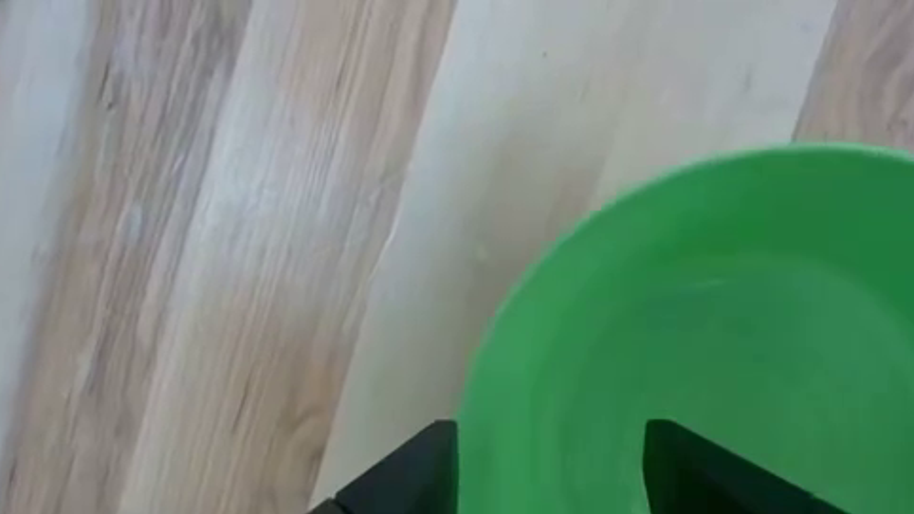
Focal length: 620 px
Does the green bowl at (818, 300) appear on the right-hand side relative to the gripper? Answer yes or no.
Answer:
Yes
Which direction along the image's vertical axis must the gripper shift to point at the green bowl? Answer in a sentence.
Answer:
Nudge it up.
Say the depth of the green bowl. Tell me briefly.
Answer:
Close to 141 mm.
